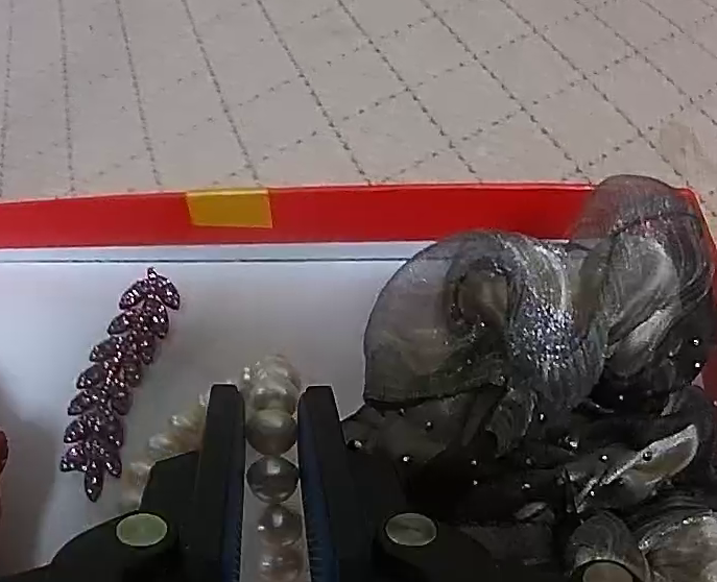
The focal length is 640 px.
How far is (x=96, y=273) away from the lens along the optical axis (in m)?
0.20

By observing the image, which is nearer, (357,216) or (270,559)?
(270,559)

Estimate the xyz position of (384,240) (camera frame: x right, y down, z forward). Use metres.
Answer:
(0.008, -0.015, 0.186)

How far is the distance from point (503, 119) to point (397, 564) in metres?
0.19

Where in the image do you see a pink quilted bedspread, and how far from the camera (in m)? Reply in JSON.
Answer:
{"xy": [378, 20], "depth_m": 0.270}

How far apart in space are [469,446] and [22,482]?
0.13 meters

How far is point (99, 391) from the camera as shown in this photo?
0.17m

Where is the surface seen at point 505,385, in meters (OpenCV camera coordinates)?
(0.027, 0.017, 0.115)

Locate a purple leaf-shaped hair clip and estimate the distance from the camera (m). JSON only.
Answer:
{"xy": [122, 385], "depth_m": 0.169}

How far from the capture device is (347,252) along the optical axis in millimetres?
189

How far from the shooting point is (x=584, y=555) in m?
0.10

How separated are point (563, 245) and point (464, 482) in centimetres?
5.2

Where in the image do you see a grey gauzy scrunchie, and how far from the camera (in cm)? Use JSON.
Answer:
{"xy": [566, 374], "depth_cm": 11.5}

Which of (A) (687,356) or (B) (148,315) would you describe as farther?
(B) (148,315)

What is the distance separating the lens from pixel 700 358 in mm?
122

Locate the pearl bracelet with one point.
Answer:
(273, 489)

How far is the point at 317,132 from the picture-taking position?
23.4cm

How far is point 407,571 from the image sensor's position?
76mm

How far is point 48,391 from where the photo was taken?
0.17m

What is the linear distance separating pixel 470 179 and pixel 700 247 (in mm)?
105

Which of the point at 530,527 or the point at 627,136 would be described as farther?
the point at 627,136
